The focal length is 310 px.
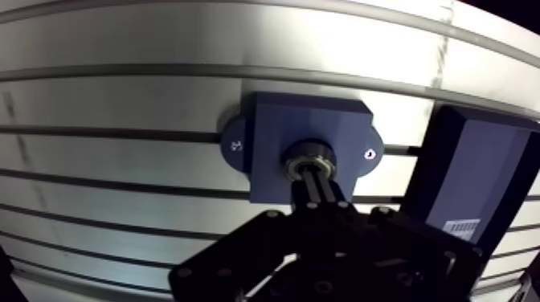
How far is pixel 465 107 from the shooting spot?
206mm

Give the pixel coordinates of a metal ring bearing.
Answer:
(311, 154)

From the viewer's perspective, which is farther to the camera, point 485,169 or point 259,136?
point 485,169

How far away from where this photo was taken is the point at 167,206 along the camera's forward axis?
0.253 m

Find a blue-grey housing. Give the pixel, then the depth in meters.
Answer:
[321,128], 0.190 meters

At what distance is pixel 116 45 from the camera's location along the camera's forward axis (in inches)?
7.23

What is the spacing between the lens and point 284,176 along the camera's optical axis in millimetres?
207

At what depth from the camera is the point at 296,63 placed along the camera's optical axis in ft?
0.632

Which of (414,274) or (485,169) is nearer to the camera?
(414,274)

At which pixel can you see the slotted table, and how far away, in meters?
[120,96], 0.203 meters

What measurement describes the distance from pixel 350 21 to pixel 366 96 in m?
0.054

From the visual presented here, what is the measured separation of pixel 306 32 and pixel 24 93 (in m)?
0.225

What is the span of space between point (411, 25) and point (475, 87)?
0.077 m

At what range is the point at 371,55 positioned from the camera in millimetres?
189

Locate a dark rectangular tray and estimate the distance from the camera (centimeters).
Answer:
(474, 169), 22.9 centimeters

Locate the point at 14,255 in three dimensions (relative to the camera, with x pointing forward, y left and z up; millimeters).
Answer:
(304, 329, -136)

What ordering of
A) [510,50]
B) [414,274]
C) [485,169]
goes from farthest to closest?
1. [485,169]
2. [510,50]
3. [414,274]

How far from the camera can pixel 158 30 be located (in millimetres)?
180

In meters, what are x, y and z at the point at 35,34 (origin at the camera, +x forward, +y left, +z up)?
(0.174, 0.167, 0.090)

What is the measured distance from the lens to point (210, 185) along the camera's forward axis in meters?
0.241

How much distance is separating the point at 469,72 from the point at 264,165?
17.4 centimetres
